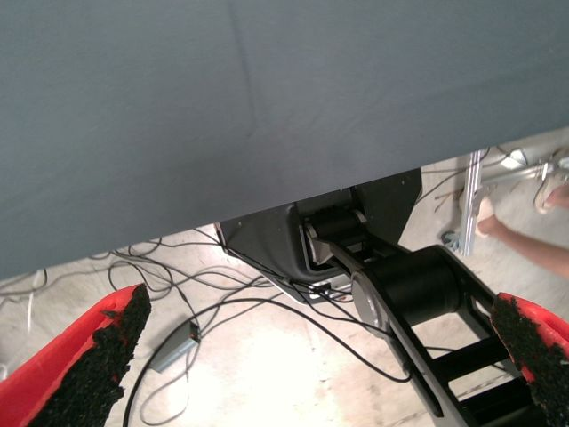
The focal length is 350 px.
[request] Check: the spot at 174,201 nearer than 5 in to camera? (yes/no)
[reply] No
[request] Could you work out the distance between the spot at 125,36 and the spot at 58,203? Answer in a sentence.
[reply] The direct distance between the spot at 125,36 and the spot at 58,203 works out to 5.2 in.
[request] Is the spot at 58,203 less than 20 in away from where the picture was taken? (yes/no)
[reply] Yes
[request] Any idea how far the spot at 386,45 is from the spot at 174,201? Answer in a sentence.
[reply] The vector from the spot at 386,45 to the spot at 174,201 has a length of 8.2 in.
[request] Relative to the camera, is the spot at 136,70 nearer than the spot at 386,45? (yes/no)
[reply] Yes
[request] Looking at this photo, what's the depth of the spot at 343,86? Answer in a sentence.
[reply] The range from the camera to the spot at 343,86 is 10.8 in.
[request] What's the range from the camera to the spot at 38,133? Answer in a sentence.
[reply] Measured from the camera, the spot at 38,133 is 9.2 in away.
